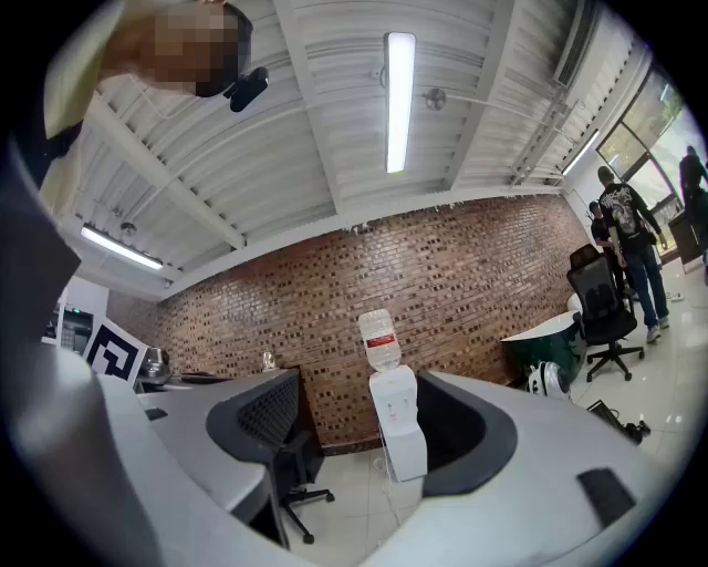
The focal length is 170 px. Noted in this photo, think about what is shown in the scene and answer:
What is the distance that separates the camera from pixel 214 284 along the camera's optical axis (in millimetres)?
1934

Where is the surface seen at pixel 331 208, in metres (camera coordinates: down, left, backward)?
(-1.038, 0.375, -2.158)

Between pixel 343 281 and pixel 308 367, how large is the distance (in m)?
0.968

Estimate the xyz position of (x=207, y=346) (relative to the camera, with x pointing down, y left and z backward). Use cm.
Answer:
(80.7, 198.6, -167.8)

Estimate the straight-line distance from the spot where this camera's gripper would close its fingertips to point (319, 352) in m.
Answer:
1.674

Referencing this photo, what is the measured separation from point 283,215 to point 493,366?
3.134 m

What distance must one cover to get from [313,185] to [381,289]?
4.731 ft

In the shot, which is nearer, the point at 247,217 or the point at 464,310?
the point at 464,310

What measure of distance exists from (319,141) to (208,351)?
271.9 cm

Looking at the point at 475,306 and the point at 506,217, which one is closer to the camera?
the point at 475,306

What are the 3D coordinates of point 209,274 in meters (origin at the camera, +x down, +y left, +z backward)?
(-0.155, 2.195, -1.982)

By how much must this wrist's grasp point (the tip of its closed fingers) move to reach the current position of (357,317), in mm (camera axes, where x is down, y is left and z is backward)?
(281, 1, -1578)

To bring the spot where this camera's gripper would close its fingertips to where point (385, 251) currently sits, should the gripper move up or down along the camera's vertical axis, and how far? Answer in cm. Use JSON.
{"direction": "up", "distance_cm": 42.6}

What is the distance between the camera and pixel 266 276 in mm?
1897

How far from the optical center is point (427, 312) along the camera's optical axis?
1.647m

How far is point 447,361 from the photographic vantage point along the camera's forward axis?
1.486 m

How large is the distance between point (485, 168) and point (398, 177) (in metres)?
1.597

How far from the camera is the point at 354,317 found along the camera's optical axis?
168.7 centimetres

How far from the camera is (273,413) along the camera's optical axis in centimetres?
6.3

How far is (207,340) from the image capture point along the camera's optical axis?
1699 mm

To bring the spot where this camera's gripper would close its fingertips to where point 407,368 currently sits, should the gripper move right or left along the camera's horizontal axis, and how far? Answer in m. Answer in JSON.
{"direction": "right", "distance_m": 0.360}

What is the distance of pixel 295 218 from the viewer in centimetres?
215.1

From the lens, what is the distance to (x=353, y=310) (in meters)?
1.706

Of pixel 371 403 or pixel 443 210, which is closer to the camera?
pixel 371 403

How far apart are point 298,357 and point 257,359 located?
0.513 m
